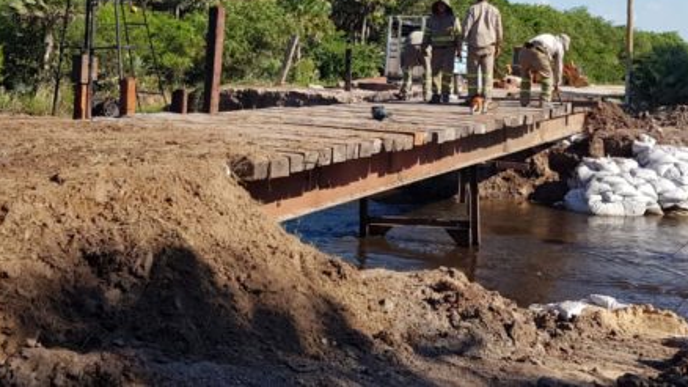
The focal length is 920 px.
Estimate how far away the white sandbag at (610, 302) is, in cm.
827.7
